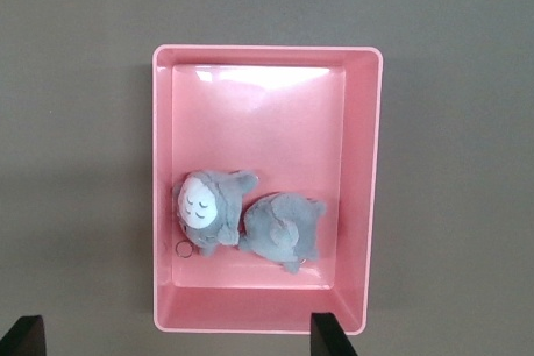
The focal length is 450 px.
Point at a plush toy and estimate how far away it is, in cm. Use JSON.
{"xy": [280, 222], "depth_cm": 51.7}
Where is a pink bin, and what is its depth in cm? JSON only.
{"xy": [286, 114], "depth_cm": 57.6}
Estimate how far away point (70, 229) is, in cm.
60.4
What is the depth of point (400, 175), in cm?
58.3
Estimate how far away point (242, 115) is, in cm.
57.8
